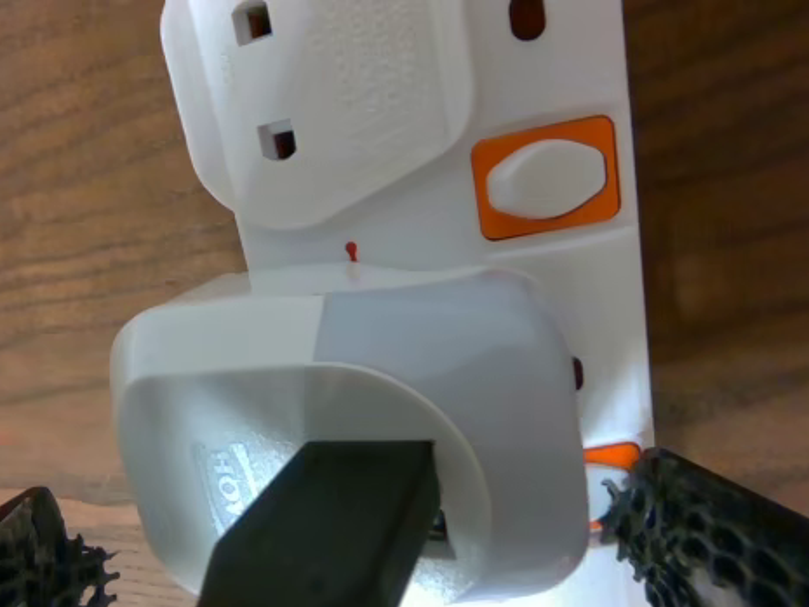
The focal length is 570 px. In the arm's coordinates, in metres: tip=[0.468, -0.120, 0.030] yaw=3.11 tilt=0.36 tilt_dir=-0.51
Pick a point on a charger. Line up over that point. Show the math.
Charger: at (324, 540)
Going straight down, the gripper lands at: (387, 409)
Error right in the picture ≈ 0.011 m, ignoring height (the point only appears left of the landing spot because of the viewpoint)
Error up in the picture ≈ 0.024 m, ignoring height (the point only appears below the landing spot because of the viewpoint)
Picture right, in the arm's axes = (cos(yaw), sin(yaw)) = (cos(3.11), sin(3.11)) = (-1.000, 0.032)
Picture up, in the arm's axes = (-sin(yaw), cos(yaw)) = (-0.032, -1.000)
Move = error right * picture right + error up * picture up = 0.011 * (-1.000, 0.032) + 0.024 * (-0.032, -1.000) = (-0.012, -0.024) m
New position = tip + move = (0.468, -0.120) + (-0.012, -0.024) = (0.456, -0.144) m
Length of the move = sqrt((-0.012)^2 + (-0.024)^2) = 0.027 m
Lined up to begin with (within 0.02 m)? 0.027 >= 0.02, so no
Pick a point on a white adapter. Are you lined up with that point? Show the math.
White adapter: at (350, 418)
Going straight down, the gripper lands at: (387, 409)
Error right in the picture ≈ 0.008 m, ignoring height (the point only appears left of the landing spot because of the viewpoint)
Error up in the picture ≈ 0.027 m
Picture right, in the arm's axes = (cos(yaw), sin(yaw)) = (cos(3.11), sin(3.11)) = (-1.000, 0.032)
Picture up, in the arm's axes = (-sin(yaw), cos(yaw)) = (-0.032, -1.000)
Move = error right * picture right + error up * picture up = 0.008 * (-1.000, 0.032) + 0.027 * (-0.032, -1.000) = (-0.009, -0.027) m
New position = tip + move = (0.468, -0.120) + (-0.009, -0.027) = (0.459, -0.147) m
Length of the move = sqrt((-0.009)^2 + (-0.027)^2) = 0.028 m
Lined up (within 0.02 m)? 0.028 >= 0.02, so no
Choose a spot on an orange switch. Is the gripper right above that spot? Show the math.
Orange switch: at (547, 178)
Going straight down, the gripper lands at: (387, 409)
Error right in the picture ≈ 0.029 m
Error up in the picture ≈ 0.056 m
Picture right, in the arm's axes = (cos(yaw), sin(yaw)) = (cos(3.11), sin(3.11)) = (-1.000, 0.032)
Picture up, in the arm's axes = (-sin(yaw), cos(yaw)) = (-0.032, -1.000)
Move = error right * picture right + error up * picture up = 0.029 * (-1.000, 0.032) + 0.056 * (-0.032, -1.000) = (-0.031, -0.055) m
New position = tip + move = (0.468, -0.120) + (-0.031, -0.055) = (0.437, -0.175) m
Length of the move = sqrt((-0.031)^2 + (-0.055)^2) = 0.063 m
Lined up (within 0.02 m)? 0.063 >= 0.02, so no
